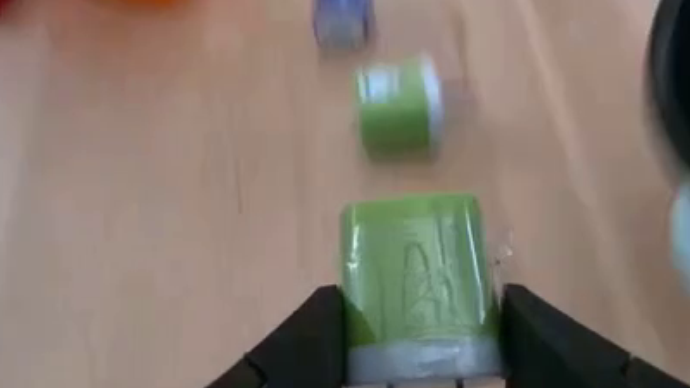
**Question:** need distance the surface at (473, 175) to the surface at (454, 245)
**Answer:** 171 mm

**Question:** need distance the surface at (240, 35) to the surface at (461, 333)
**Answer:** 276 mm

**Question:** need distance the surface at (330, 173) to the surface at (238, 121)
**Answer:** 60 mm

**Question:** What depth would a depth sensor at the camera report for the surface at (240, 35)?
**Answer:** 330 mm

**Question:** How do the surface at (461, 333) and the surface at (238, 121) compare, which is closer to the camera?
**Answer:** the surface at (461, 333)

